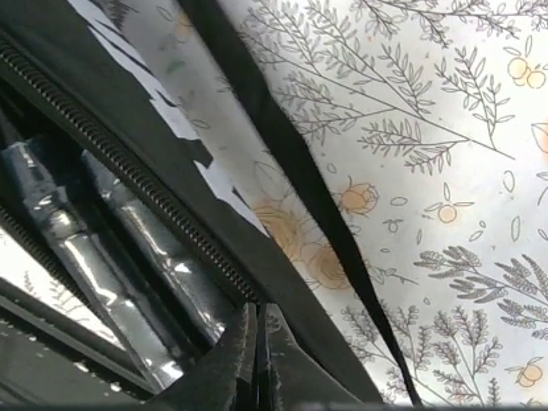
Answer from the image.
Compute the depth of the spot at pixel (x=520, y=132) in camera coordinates.
10.3 in
Say which is nearer to the lens: the spot at pixel (x=74, y=205) or the spot at pixel (x=518, y=213).
the spot at pixel (x=74, y=205)
From where this photo was taken, how far away is the spot at pixel (x=235, y=105)?
11.3 in
Estimate the distance between the camera and the spot at pixel (x=539, y=79).
10.1 in
Guess how far the spot at pixel (x=448, y=36) is from the lens.
10.3 in
What's the depth of the spot at pixel (x=272, y=206) in this frame?
11.4 in
